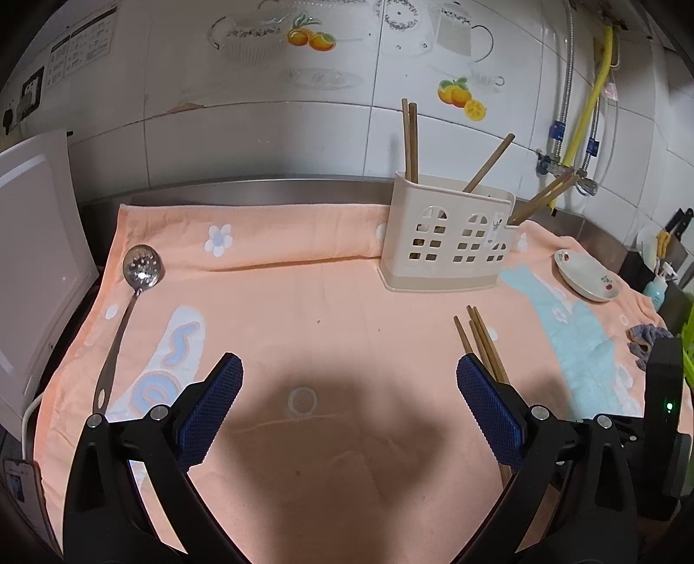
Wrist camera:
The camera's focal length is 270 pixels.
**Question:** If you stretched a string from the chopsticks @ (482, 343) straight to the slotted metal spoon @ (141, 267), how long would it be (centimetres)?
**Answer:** Best guess: 44.6 centimetres.

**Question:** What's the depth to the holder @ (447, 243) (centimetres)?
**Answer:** Maybe 31.2 centimetres.

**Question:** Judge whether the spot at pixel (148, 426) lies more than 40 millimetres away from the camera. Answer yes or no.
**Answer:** yes

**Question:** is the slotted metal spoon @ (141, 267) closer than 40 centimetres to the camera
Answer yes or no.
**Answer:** yes

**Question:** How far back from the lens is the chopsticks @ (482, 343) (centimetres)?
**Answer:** Maybe 27.9 centimetres.

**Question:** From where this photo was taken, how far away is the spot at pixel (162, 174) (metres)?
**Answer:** Maybe 0.297 metres.

